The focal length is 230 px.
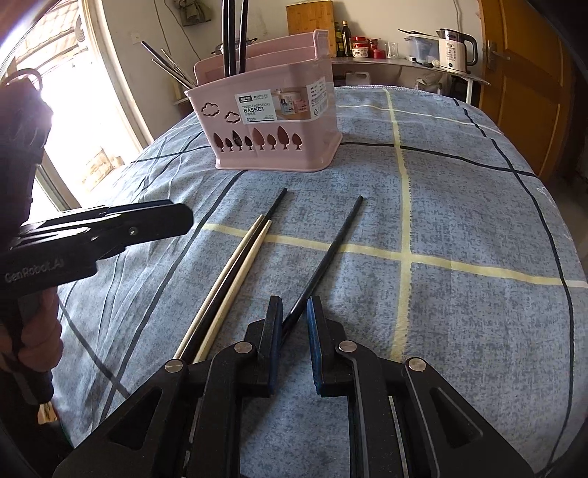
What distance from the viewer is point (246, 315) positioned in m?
0.131

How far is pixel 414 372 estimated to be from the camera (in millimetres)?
60

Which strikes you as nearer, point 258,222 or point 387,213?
point 387,213

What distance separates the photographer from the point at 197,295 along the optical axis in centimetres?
14.7

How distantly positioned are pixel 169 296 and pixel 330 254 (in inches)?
4.81

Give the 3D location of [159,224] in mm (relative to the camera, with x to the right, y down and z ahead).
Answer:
(-72, -12, 107)

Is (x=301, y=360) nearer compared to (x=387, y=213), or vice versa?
(x=301, y=360)

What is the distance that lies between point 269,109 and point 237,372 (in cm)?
20.0

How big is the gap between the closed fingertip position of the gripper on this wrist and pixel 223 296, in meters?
0.048

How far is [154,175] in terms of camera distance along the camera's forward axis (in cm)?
29.5

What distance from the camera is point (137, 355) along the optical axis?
122 mm

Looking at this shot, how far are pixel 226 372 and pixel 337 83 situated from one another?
1547mm

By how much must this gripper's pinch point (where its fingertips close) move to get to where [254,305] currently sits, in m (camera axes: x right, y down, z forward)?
(-0.024, -0.001, 0.005)

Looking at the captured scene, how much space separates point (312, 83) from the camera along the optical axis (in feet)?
0.499

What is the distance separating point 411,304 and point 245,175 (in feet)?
0.653

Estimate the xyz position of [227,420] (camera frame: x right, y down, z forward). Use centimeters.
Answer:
(-1.7, 4.6, 4.5)

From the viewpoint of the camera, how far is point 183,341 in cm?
12.5

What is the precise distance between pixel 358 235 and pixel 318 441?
12.9 centimetres

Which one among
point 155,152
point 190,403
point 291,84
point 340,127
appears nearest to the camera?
point 190,403

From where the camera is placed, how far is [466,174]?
17.0 cm

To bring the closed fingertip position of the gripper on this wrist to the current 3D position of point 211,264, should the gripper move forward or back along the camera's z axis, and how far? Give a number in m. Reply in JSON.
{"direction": "forward", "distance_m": 0.032}

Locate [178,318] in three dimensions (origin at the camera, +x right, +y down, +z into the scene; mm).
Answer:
(-79, 50, 138)

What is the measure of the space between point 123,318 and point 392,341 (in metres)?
0.198

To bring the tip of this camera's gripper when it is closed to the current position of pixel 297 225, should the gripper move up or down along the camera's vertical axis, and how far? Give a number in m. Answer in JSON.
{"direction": "up", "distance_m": 0.052}

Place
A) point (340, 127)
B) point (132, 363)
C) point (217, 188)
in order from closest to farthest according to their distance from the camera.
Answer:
1. point (132, 363)
2. point (217, 188)
3. point (340, 127)

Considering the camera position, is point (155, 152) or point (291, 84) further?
point (155, 152)

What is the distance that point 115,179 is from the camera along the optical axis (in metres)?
0.363
